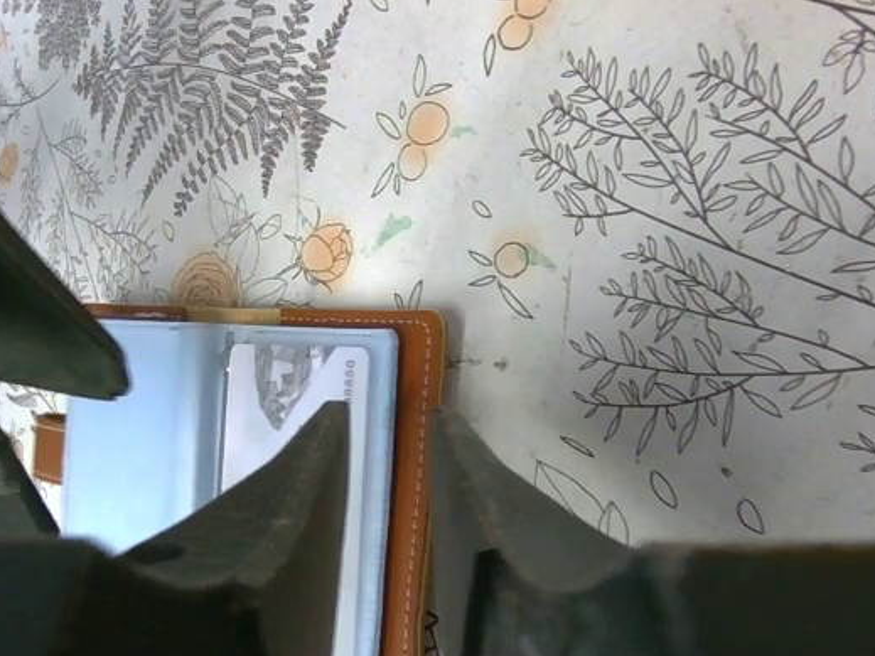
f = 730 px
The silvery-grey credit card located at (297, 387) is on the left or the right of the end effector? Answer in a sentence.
Relative to the end effector, the silvery-grey credit card located at (297, 387) falls on the left.
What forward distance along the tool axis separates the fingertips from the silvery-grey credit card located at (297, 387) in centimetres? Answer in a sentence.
The forward offset of the silvery-grey credit card located at (297, 387) from the gripper's fingertips along the gripper's pointing direction is 2.8 centimeters.
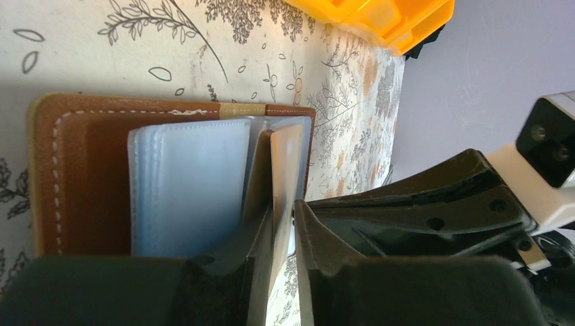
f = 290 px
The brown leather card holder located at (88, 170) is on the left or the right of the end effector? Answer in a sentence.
Relative to the end effector, the brown leather card holder located at (88, 170) falls on the left.
